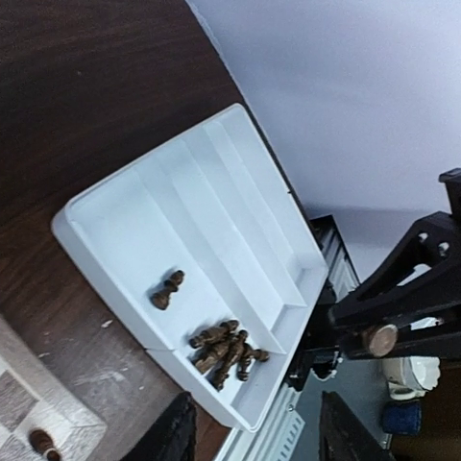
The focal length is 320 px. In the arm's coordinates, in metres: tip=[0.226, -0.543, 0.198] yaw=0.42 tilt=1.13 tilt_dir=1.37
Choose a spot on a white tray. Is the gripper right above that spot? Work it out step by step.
White tray: at (203, 206)
Spot straight below the gripper: (66, 370)
Error right in the image ≈ 0.117 m
Error up in the image ≈ 0.180 m
Image right, in the arm's axes = (cos(yaw), sin(yaw)) = (cos(0.42), sin(0.42)) = (0.913, 0.408)
Image up, in the arm's axes = (-sin(yaw), cos(yaw)) = (-0.408, 0.913)
Move = error right × image right + error up × image up = 0.117 × (0.913, 0.408) + 0.180 × (-0.408, 0.913) = (0.033, 0.212) m
New position = tip + move = (0.226, -0.543) + (0.033, 0.212) = (0.259, -0.331) m
Distance to move = √(0.033² + 0.212²) = 0.215 m
Lined up (within 0.02 m)? 0.215 ≥ 0.02, so no
